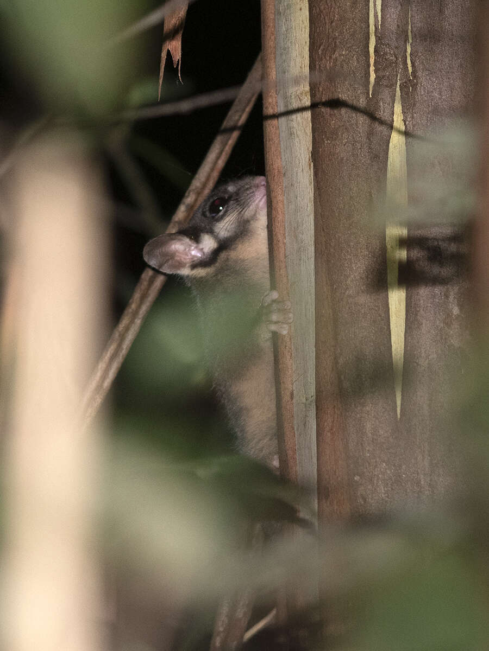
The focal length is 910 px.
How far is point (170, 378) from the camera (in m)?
0.369
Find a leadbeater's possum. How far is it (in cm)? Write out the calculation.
Location: (233, 303)
Opposite edges: (214, 190), (261, 459)
Span in pixels = √((261 − 214)² + (459 − 190)²) = 273 px
Actual span ≈ 10.5 cm
Distance = focal length × actual span / span in pixels = 910 × 10.5 / 273 = 35.0 cm
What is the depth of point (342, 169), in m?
0.231
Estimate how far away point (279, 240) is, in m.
0.251
